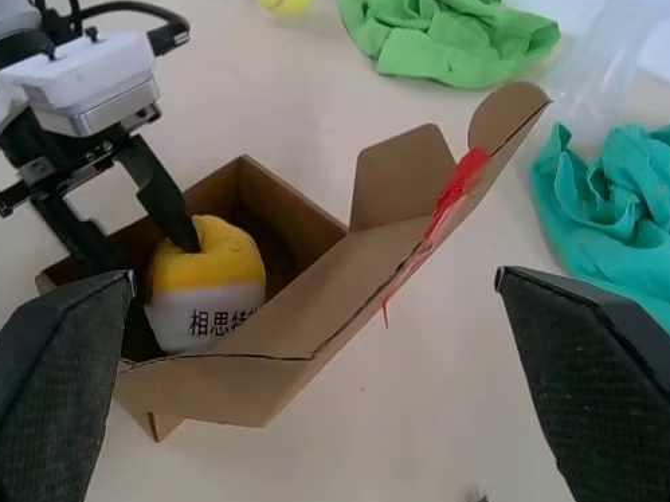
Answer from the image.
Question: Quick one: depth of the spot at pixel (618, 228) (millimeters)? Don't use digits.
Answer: four hundred one millimetres

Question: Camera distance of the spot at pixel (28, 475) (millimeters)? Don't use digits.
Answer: fifty-eight millimetres

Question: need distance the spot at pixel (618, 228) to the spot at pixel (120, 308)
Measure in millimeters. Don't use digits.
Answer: three hundred ninety-four millimetres

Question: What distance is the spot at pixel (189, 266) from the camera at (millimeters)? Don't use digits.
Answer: two hundred seventy millimetres

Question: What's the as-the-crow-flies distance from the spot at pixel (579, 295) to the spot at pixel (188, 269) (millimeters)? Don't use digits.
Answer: two hundred eighteen millimetres

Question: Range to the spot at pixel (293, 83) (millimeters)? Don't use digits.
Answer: four hundred ninety-nine millimetres

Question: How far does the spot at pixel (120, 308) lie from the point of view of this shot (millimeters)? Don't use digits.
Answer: ninety-four millimetres

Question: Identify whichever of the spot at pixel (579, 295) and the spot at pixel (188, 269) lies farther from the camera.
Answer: the spot at pixel (188, 269)

